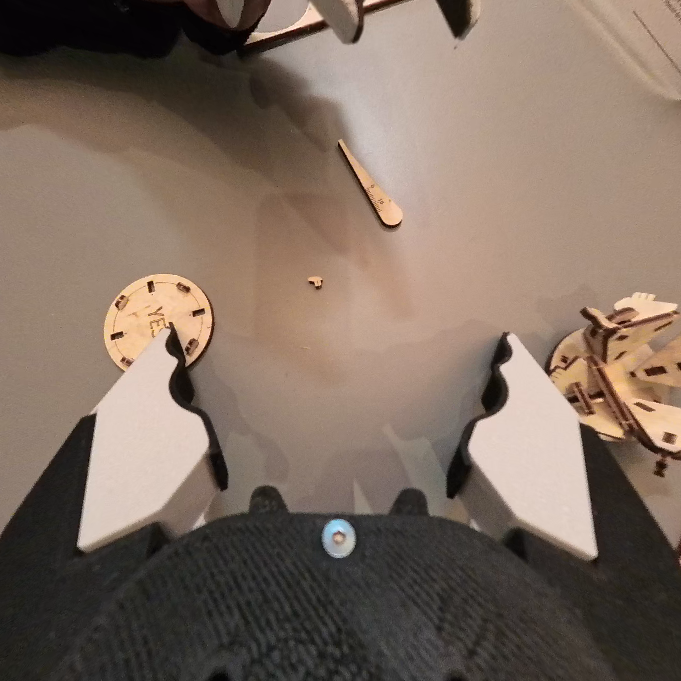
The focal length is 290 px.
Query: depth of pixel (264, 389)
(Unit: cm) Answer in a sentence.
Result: The camera is separated from pixel (264, 389) by 13.9 cm.
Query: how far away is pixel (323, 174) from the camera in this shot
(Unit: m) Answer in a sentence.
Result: In camera coordinates, pixel (323, 174) has a depth of 0.160 m.
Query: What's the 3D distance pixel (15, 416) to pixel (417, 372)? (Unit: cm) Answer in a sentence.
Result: A straight line from pixel (15, 416) to pixel (417, 372) would be 19.4 cm long.
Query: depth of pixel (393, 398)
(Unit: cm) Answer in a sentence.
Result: The estimated depth of pixel (393, 398) from the camera is 13.7 cm.
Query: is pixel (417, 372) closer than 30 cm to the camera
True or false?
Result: true
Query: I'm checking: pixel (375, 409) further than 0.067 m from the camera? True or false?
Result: true
